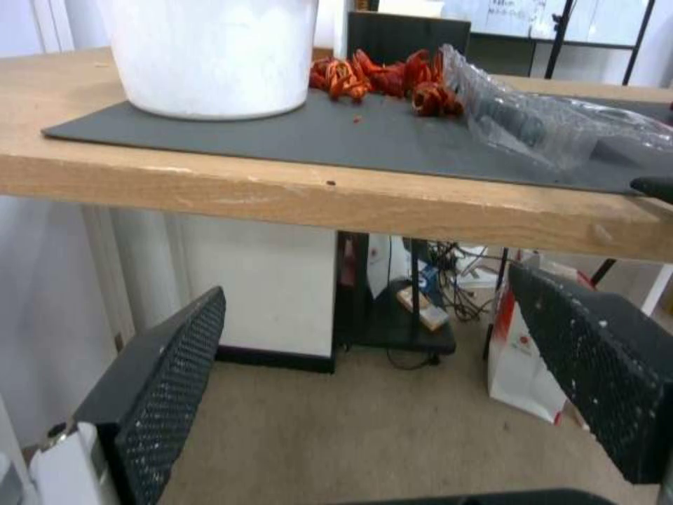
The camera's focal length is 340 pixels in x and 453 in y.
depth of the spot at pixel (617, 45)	88 in
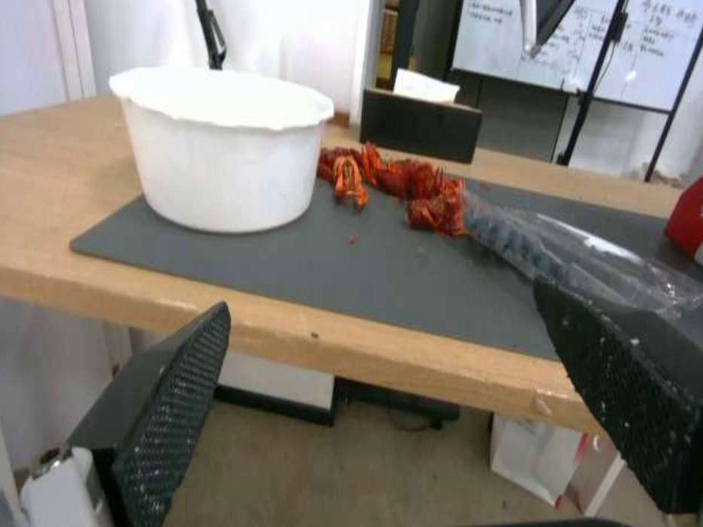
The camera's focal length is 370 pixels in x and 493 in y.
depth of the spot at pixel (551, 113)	103 in
